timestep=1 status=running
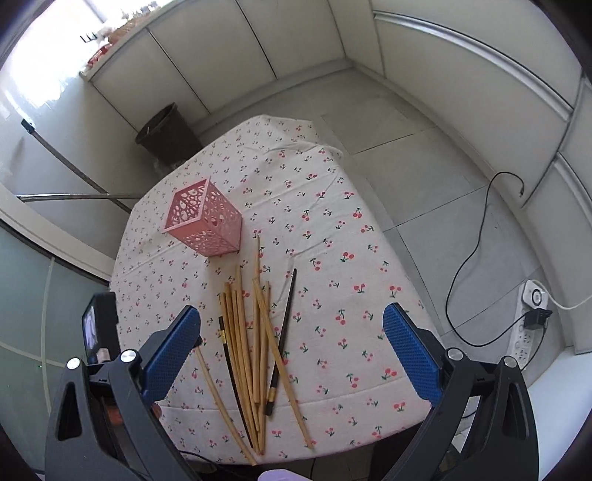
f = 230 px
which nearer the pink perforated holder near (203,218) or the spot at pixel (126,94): The pink perforated holder near (203,218)
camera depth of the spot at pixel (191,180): 49 cm
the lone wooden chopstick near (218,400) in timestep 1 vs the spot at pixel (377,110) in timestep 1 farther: The spot at pixel (377,110) in timestep 1
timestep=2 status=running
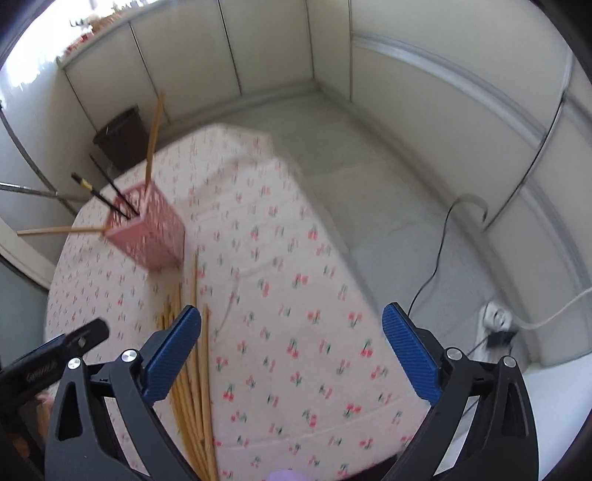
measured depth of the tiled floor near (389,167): 72 cm
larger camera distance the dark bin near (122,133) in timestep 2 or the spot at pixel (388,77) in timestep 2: The dark bin near (122,133) in timestep 2
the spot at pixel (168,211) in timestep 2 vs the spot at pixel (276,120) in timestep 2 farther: The spot at pixel (276,120) in timestep 2
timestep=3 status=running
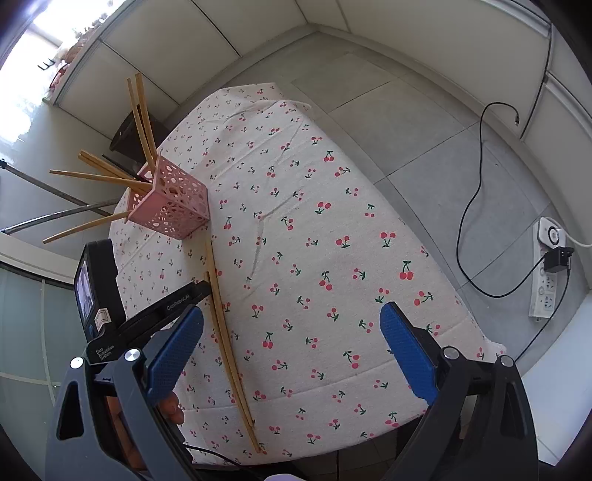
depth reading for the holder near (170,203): 25 cm
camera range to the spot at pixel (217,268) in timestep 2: 28 cm
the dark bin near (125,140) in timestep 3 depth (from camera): 71 cm
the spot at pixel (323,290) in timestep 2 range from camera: 25 cm
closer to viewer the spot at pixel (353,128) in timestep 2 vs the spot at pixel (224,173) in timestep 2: The spot at pixel (224,173) in timestep 2
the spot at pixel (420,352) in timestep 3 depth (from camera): 7 cm
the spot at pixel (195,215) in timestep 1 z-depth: 34 cm
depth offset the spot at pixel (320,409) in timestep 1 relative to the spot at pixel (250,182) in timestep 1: -18 cm
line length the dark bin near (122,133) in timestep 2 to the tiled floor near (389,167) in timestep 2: 106 cm
